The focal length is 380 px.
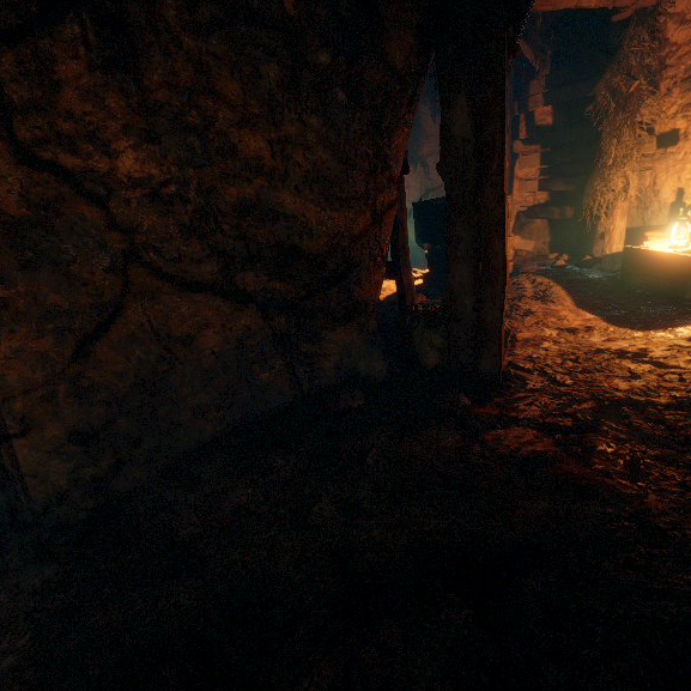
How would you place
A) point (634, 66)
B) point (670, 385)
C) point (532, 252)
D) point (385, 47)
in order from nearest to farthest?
point (385, 47) → point (670, 385) → point (634, 66) → point (532, 252)

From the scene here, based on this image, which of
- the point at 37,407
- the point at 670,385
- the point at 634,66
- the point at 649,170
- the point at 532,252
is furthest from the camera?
the point at 532,252

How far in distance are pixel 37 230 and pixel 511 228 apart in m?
8.75

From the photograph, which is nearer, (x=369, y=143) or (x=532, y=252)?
(x=369, y=143)

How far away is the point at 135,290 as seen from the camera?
10.3ft

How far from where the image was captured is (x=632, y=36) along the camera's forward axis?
18.7 ft

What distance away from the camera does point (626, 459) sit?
2.93m

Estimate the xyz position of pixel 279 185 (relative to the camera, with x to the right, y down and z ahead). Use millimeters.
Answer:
(-534, -1296, 3150)

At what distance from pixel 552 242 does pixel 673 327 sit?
447 centimetres

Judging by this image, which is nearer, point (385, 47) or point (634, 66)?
point (385, 47)

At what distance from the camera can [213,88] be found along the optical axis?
2.80 m

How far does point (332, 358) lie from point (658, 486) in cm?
303

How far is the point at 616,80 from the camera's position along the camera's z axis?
594 centimetres

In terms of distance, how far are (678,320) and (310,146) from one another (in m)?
4.76

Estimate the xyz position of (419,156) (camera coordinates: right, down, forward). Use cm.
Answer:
(223, -568, 1177)

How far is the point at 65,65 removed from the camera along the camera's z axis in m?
2.44

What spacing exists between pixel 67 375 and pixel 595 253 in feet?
29.7

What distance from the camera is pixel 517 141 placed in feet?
27.2

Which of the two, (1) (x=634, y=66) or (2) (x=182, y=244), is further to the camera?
(1) (x=634, y=66)

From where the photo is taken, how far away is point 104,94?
256 centimetres

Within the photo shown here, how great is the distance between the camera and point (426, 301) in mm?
6591

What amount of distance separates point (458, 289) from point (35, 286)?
3457mm

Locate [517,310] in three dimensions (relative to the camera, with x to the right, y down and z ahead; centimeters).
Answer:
(256, -51, 574)
